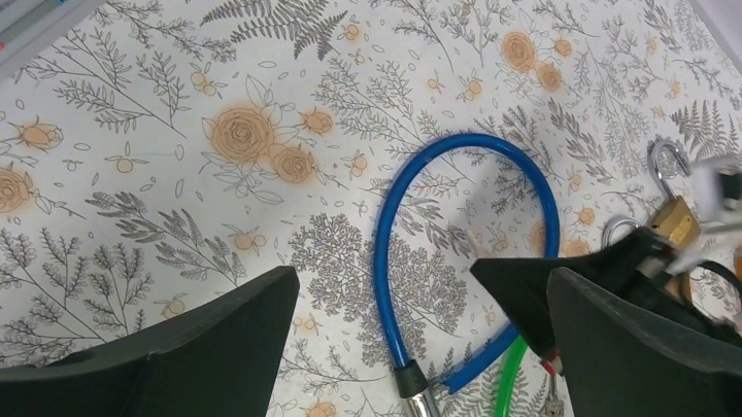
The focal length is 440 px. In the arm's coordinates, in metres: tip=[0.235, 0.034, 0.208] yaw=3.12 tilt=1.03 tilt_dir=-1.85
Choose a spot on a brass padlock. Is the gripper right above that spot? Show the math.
Brass padlock: pixel (673, 223)
Going straight down, the gripper lands at: (320, 271)
Error right in the image: about 0.367 m
Error up in the image: about 0.050 m
Image right, in the arm's axes = (cos(yaw), sin(yaw)) = (cos(3.12), sin(3.12)) = (-1.000, 0.022)
Image up, in the arm's axes = (-sin(yaw), cos(yaw)) = (-0.022, -1.000)
Move = error right * image right + error up * image up = 0.367 * (-1.000, 0.022) + 0.050 * (-0.022, -1.000) = (-0.368, -0.042) m
New position = tip + move = (0.235, 0.034) + (-0.368, -0.042) = (-0.133, -0.008) m
Distance to move = sqrt((-0.368)^2 + (-0.042)^2) = 0.370 m
Lined up (within 0.02 m)? 0.370 >= 0.02, so no
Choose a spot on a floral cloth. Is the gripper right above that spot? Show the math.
Floral cloth: pixel (212, 124)
Going straight down, the gripper lands at: (320, 271)
Error right in the image: about -0.079 m
Error up in the image: about 0.103 m
Image right, in the arm's axes = (cos(yaw), sin(yaw)) = (cos(3.12), sin(3.12)) = (-1.000, 0.022)
Image up, in the arm's axes = (-sin(yaw), cos(yaw)) = (-0.022, -1.000)
Move = error right * image right + error up * image up = -0.079 * (-1.000, 0.022) + 0.103 * (-0.022, -1.000) = (0.077, -0.105) m
New position = tip + move = (0.235, 0.034) + (0.077, -0.105) = (0.312, -0.071) m
Distance to move = sqrt(0.077^2 + (-0.105)^2) = 0.130 m
Lined up (within 0.02 m)? 0.130 >= 0.02, so no
